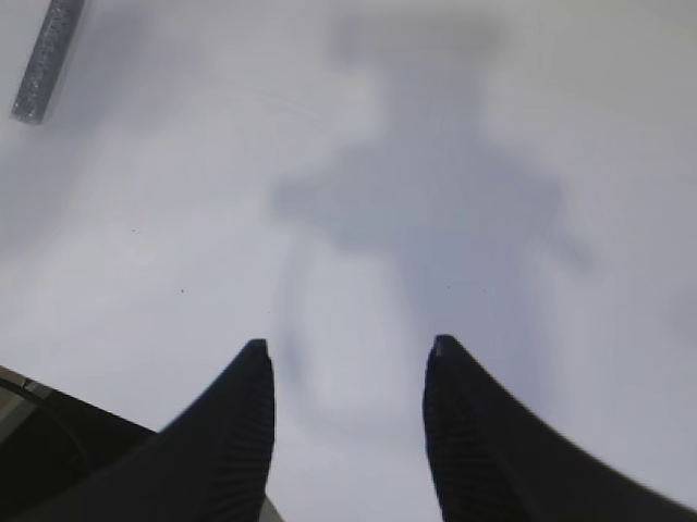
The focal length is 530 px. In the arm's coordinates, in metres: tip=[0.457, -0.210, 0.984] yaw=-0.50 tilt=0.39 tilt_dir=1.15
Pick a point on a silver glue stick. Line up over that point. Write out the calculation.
Silver glue stick: at (46, 60)
Going straight down, the gripper lands at: (350, 270)
Offset right in the picture ≈ -0.183 m
Offset up in the picture ≈ 0.127 m
Picture right, in the arm's axes = (cos(yaw), sin(yaw)) = (cos(-0.50), sin(-0.50)) = (0.878, -0.479)
Picture up, in the arm's axes = (-sin(yaw), cos(yaw)) = (0.479, 0.878)
Move = offset right × picture right + offset up × picture up = -0.183 × (0.878, -0.479) + 0.127 × (0.479, 0.878) = (-0.100, 0.199) m
Goal = tip + move = (0.457, -0.210) + (-0.100, 0.199) = (0.357, -0.011) m
Distance to move = √((-0.100)² + 0.199²) = 0.223 m
Already lined up (within 0.02 m)? 0.223 ≥ 0.02, so no
